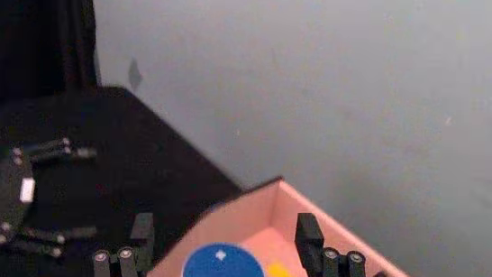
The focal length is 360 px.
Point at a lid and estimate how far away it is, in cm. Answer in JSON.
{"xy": [222, 275], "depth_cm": 22.5}
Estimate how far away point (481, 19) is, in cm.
24.1
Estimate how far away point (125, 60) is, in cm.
78.1
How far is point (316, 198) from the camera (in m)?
0.410
